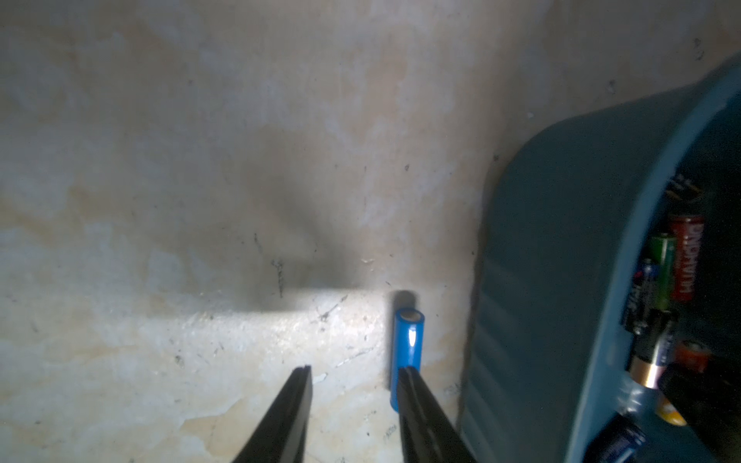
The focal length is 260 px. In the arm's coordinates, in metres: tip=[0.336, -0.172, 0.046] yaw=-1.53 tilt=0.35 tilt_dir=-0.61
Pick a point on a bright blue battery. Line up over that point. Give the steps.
Bright blue battery: pixel (407, 317)
Spot straight below the gripper: (349, 330)
Error right in the picture ≈ 0.026 m
Error up in the picture ≈ 0.008 m
Picture right, in the arm's axes = (cos(yaw), sin(yaw)) = (cos(-1.53), sin(-1.53)) = (0.041, -0.999)
Picture up, in the arm's axes = (-sin(yaw), cos(yaw)) = (0.999, 0.041)
Move = error right · picture right + error up · picture up = 0.026 · (0.041, -0.999) + 0.008 · (0.999, 0.041) = (0.009, -0.026) m
Goal = tip + move = (0.336, -0.172) + (0.009, -0.026) = (0.345, -0.198) m
Length of the move = √(0.009² + (-0.026)²) = 0.028 m
Lined up already (within 0.02 m)? 0.028 ≥ 0.02, so no
